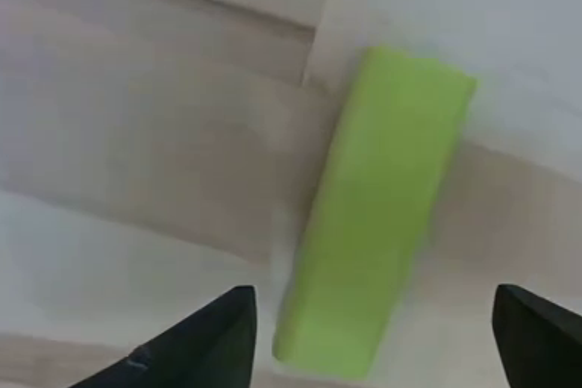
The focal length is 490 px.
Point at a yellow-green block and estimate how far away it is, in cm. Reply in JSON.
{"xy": [411, 94], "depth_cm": 10.0}
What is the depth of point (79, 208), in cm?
11.9
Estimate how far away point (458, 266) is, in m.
0.129
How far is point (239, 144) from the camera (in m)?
0.116
